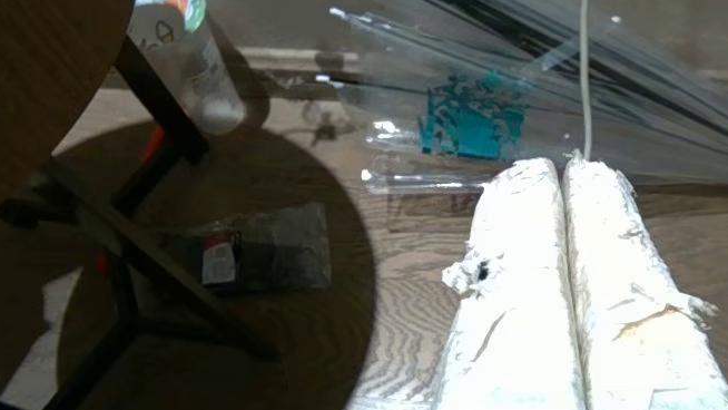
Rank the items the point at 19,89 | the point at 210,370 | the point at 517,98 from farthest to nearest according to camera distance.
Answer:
the point at 210,370, the point at 517,98, the point at 19,89

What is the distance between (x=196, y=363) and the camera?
0.796 meters

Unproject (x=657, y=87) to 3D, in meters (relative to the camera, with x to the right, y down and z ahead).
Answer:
(0.276, -0.112, 0.645)

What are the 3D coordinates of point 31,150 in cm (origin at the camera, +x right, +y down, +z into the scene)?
(-15.9, -2.6, 38.5)

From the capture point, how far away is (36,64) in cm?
36.9

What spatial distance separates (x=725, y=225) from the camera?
741 millimetres

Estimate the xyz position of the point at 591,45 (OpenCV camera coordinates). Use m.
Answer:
(0.202, -0.143, 0.621)

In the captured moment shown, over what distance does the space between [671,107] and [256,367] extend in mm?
500

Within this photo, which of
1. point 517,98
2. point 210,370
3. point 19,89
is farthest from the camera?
point 210,370

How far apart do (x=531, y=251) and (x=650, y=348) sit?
0.020 meters

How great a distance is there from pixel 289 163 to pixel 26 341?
1.124 feet

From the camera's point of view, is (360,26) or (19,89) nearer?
(19,89)

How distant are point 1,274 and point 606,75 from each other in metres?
0.704

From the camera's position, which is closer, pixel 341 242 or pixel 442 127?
pixel 442 127

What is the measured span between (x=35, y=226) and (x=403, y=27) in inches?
20.17

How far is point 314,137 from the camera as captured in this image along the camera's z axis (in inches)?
35.02

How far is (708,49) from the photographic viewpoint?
28.75 inches

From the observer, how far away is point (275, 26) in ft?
2.760

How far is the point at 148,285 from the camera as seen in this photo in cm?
82.9

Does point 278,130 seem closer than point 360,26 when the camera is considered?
No

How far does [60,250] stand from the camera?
893 millimetres

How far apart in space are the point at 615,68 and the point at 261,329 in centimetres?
45.5

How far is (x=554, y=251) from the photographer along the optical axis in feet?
0.285
